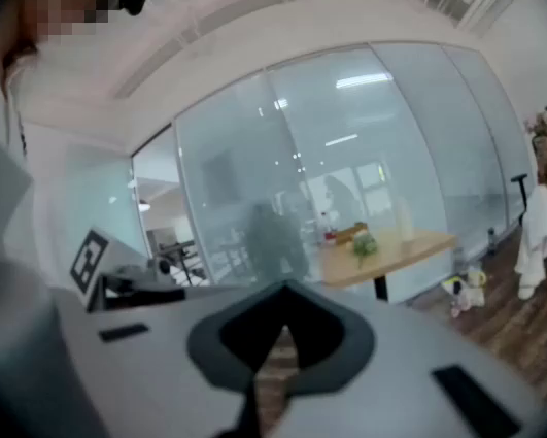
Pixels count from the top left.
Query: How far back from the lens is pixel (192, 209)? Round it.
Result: approx. 135 cm
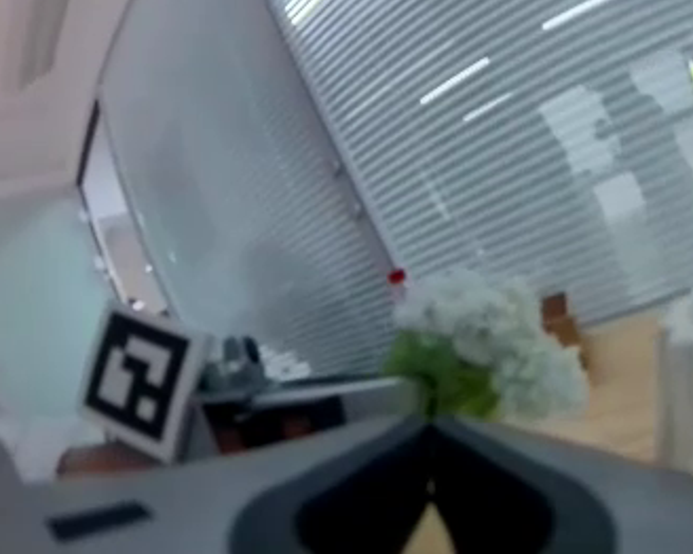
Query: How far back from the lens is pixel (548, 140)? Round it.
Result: approx. 40 cm
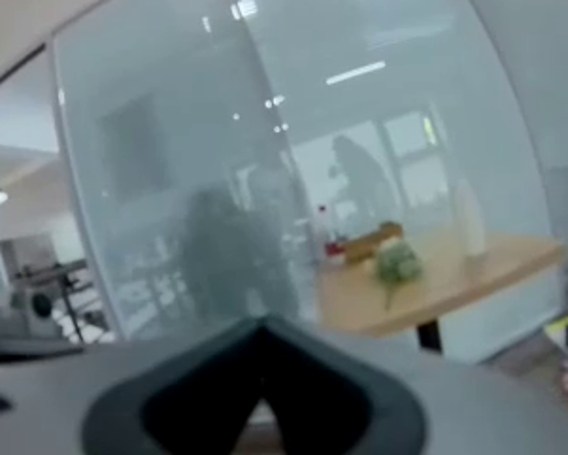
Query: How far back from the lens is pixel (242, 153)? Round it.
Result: approx. 113 cm
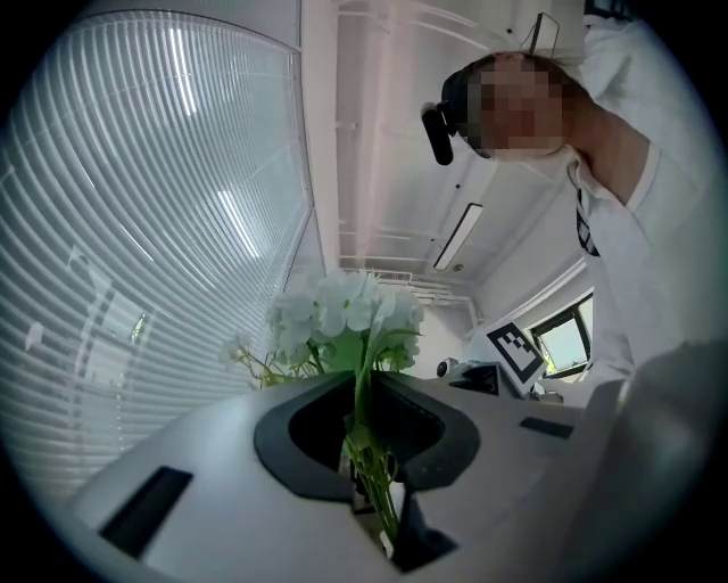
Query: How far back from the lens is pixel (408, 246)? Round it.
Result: approx. 307 cm
